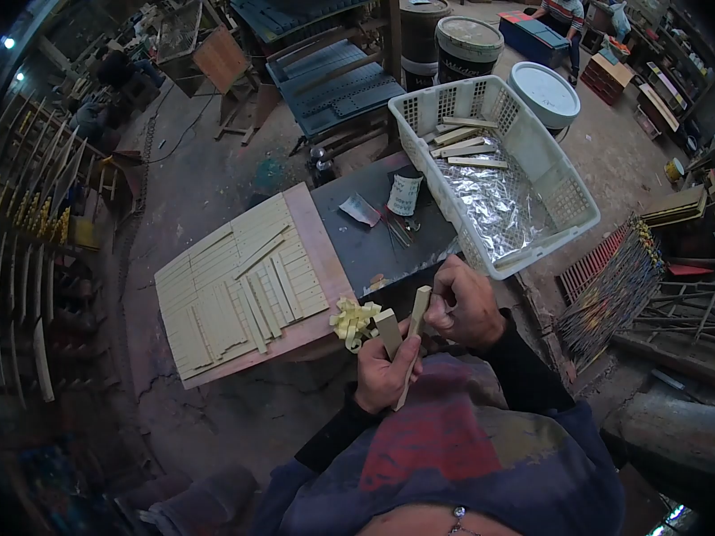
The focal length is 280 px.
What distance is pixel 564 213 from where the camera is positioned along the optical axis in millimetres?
562

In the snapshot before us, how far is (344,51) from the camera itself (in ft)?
3.13

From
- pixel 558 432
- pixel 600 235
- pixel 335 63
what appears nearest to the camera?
pixel 558 432

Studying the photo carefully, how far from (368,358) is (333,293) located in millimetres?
371

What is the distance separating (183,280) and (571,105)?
1.57 m

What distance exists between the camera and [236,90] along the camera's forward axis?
2.01 m

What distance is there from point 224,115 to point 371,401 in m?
2.70

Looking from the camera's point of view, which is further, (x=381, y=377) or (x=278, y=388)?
(x=278, y=388)

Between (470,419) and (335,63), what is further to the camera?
(335,63)

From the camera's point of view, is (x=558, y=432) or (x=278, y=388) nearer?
(x=558, y=432)

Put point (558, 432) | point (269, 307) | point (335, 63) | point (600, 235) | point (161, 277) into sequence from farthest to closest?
point (600, 235), point (335, 63), point (161, 277), point (269, 307), point (558, 432)

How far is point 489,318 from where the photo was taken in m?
0.26

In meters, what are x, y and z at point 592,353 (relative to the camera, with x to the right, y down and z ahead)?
(1.394, 0.505, 1.116)

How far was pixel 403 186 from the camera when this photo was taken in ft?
2.23

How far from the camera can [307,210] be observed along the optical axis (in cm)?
71.8

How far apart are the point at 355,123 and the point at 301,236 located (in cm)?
130.4

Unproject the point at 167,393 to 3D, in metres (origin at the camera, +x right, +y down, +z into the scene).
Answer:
(-1.555, 1.032, 1.672)

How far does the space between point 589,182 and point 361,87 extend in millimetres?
1764

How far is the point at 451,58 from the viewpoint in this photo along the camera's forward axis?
0.93m

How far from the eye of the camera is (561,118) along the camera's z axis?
0.72m

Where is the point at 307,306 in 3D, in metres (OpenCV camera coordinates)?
(-0.120, 0.093, 0.656)

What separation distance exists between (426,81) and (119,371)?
3.74 m

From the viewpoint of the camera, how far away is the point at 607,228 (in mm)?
1279
